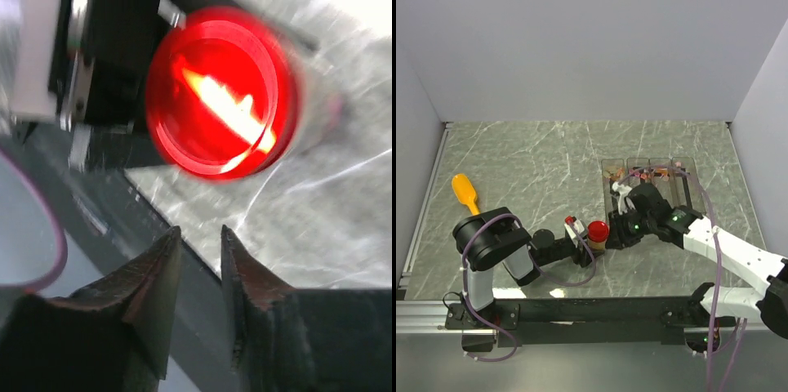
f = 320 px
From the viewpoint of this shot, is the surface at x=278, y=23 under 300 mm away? Yes
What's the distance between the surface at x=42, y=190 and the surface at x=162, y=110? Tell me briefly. approx 326 mm
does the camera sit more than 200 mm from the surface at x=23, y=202 Yes
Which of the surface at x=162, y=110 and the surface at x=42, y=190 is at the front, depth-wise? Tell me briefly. The surface at x=162, y=110.
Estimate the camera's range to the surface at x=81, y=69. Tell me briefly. 146 mm, roughly.
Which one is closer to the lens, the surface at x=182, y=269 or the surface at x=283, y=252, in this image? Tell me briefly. Should be the surface at x=283, y=252.
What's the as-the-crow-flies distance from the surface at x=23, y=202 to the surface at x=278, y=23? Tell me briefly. Roughly 388 mm.
